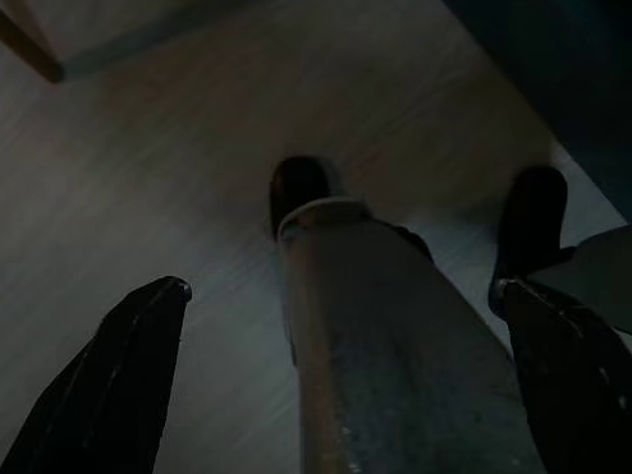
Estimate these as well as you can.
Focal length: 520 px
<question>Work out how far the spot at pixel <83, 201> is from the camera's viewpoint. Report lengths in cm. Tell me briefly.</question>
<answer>The camera is separated from the spot at pixel <83, 201> by 61.5cm.</answer>
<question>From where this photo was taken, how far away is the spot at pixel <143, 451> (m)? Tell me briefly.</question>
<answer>The distance between the lens and the spot at pixel <143, 451> is 0.082m.</answer>
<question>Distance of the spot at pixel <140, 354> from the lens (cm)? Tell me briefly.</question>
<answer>The camera sees the spot at pixel <140, 354> at a depth of 8.3cm.</answer>
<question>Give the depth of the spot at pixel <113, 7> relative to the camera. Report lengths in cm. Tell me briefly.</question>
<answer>In this image, the depth of the spot at pixel <113, 7> is roughly 57.9cm.</answer>
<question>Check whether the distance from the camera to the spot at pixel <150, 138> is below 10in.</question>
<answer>no</answer>
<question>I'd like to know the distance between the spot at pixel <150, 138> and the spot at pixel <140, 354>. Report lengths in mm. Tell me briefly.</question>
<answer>distance from the spot at pixel <150, 138> to the spot at pixel <140, 354> is roughly 565mm</answer>
